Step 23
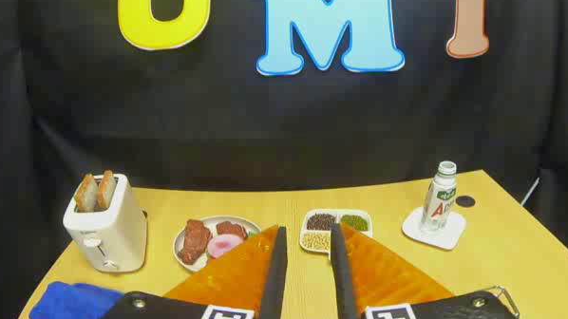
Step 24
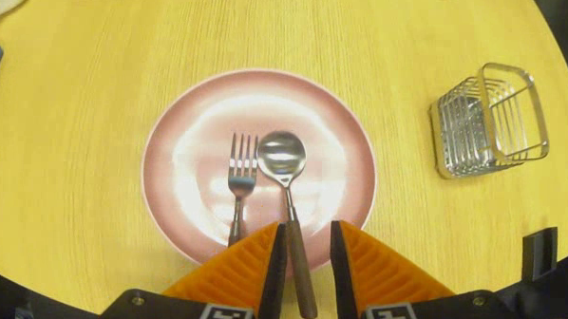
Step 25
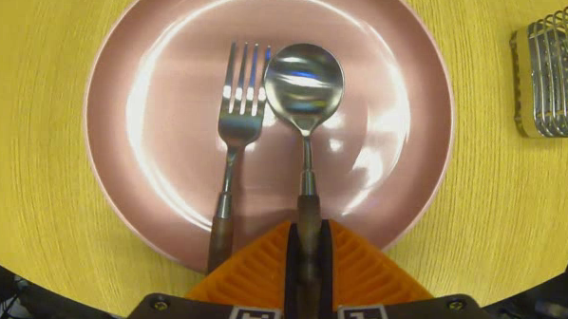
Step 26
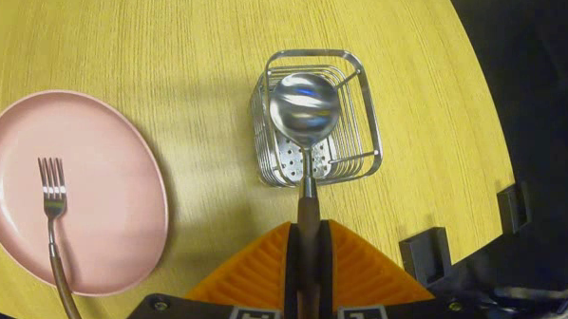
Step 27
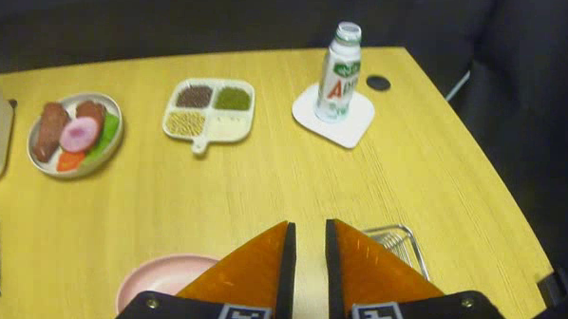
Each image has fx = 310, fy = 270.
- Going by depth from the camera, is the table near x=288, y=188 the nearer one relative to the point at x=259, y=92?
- yep
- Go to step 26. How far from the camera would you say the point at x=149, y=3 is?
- 26.3 cm
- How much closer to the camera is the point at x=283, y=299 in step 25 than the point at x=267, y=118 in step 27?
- 43.5 cm
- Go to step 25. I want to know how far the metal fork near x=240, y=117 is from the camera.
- 15.6 cm
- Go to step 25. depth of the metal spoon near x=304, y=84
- 15.0 cm
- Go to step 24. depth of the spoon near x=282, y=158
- 26.0 cm
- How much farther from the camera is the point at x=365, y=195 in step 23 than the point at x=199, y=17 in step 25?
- 63.9 cm
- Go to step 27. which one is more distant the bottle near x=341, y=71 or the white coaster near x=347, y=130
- the white coaster
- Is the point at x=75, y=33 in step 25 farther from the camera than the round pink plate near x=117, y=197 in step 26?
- nope
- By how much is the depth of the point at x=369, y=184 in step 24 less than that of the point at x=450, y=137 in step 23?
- 49.0 cm
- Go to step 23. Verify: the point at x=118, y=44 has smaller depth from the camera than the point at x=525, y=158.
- yep
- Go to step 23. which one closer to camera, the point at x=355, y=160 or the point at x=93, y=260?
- the point at x=93, y=260
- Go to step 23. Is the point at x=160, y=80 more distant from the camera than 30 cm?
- yep
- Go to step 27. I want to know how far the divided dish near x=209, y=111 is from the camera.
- 50.2 cm
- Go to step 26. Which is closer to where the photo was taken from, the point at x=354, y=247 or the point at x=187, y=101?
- the point at x=354, y=247
